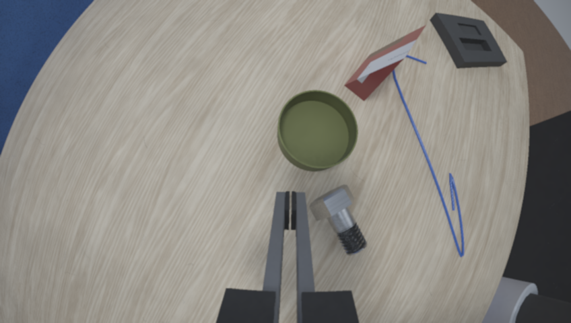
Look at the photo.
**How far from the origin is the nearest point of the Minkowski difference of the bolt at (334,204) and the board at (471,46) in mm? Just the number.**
233

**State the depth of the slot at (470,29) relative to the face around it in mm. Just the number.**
5

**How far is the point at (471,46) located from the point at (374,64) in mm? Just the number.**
228

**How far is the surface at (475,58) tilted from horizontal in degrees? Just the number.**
2

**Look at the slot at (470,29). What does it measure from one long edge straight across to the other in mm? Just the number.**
19

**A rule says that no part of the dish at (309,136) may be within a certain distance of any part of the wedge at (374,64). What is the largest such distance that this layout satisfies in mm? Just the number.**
29

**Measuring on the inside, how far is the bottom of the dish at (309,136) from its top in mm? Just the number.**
18

